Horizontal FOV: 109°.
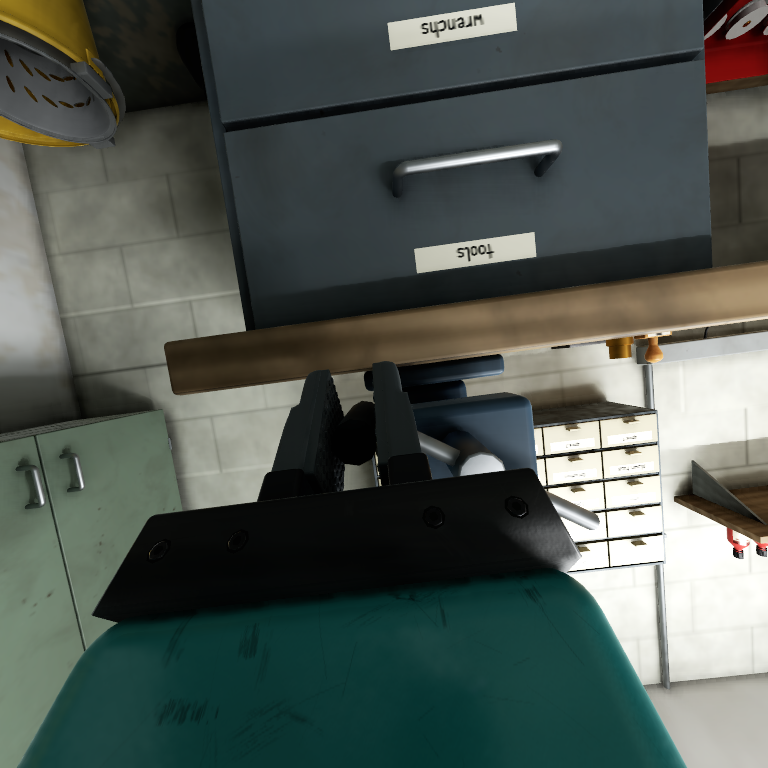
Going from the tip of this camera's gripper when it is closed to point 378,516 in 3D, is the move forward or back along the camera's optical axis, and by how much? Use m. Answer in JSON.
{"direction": "back", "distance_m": 0.071}

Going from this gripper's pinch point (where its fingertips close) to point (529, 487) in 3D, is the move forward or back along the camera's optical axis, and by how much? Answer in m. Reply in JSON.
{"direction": "back", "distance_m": 0.070}

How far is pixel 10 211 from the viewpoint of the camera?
82.4 centimetres

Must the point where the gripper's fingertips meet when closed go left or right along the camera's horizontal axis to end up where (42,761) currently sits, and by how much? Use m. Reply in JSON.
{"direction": "left", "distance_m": 0.036}

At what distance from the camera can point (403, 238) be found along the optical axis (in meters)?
0.27

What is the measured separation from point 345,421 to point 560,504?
0.13m

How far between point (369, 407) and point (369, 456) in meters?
0.03

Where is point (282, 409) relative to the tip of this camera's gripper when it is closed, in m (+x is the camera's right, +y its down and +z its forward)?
(-0.337, 0.081, 0.800)

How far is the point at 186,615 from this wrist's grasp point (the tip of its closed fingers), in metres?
0.09

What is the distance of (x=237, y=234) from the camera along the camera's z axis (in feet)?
0.94

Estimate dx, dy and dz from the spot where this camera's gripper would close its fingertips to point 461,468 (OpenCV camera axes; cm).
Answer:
(5.3, 3.8, 1.0)

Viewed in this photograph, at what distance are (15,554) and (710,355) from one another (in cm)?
181.1

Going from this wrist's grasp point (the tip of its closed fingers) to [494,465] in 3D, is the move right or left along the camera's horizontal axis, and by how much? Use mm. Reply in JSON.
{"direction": "right", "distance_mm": 69}

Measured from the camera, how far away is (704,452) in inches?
36.35

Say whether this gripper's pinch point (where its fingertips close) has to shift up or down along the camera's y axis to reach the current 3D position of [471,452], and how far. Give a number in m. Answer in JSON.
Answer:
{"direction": "down", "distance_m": 0.030}

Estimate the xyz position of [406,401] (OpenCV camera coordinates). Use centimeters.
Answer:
(0.8, 0.6, 9.6)

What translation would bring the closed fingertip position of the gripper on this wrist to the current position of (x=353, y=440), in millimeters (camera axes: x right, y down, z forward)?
(1, 15, -31)

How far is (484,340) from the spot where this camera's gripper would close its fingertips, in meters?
0.13

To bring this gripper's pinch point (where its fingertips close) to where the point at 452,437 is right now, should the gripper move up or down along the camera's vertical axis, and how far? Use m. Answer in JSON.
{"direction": "down", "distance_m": 0.028}

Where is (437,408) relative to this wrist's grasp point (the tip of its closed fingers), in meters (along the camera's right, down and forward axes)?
(0.050, 0.011, 0.057)
